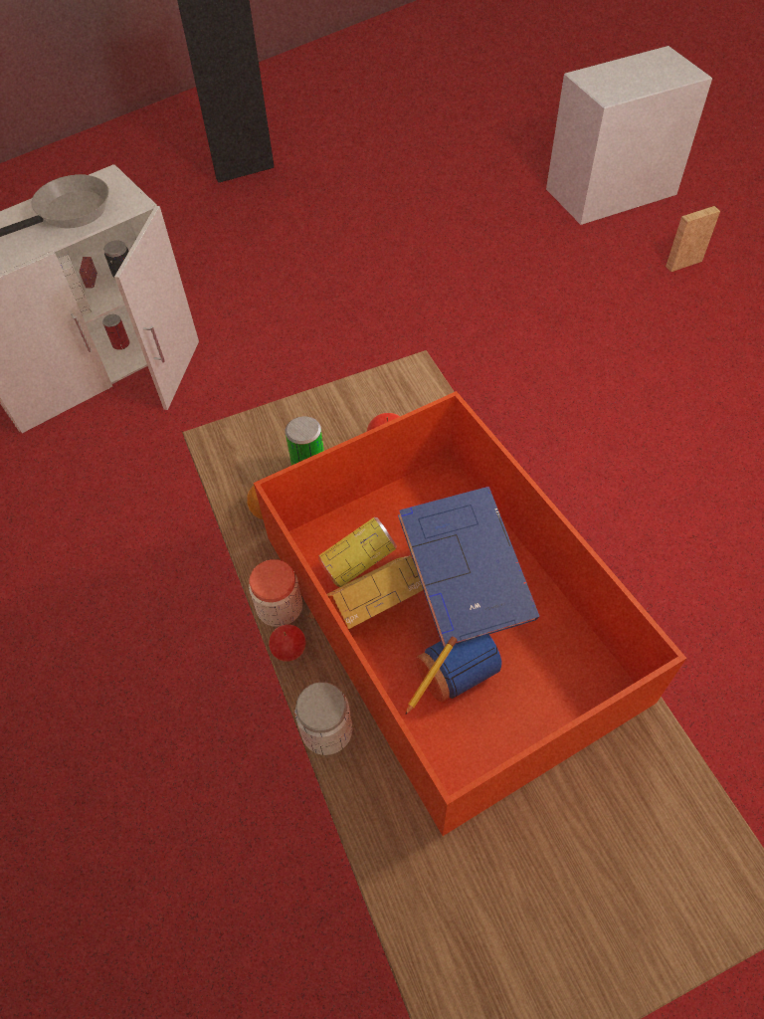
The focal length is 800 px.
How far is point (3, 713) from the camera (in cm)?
218.9
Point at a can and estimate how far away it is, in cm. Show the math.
Pixel: (357, 552)
Edge pixels: (327, 572), (386, 532)
Span in pixels = sqrt((386 - 327)^2 + (572 - 532)^2) = 71 px
Physical span ≈ 11.9 cm
Depth = focal length * physical span / span in pixels = 800 * 11.9 / 71 = 134.1 cm
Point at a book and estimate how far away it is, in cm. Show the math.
Pixel: (467, 566)
Edge pixels: (445, 497), (491, 633)
Span in pixels = sqrt((491 - 445)^2 + (633 - 497)^2) = 144 px
Physical span ≈ 23.2 cm
Depth = focal length * physical span / span in pixels = 800 * 23.2 / 144 = 128.9 cm
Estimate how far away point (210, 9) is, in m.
3.043
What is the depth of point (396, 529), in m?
1.468
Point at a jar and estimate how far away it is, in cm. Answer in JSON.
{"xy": [460, 666], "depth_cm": 122.3}
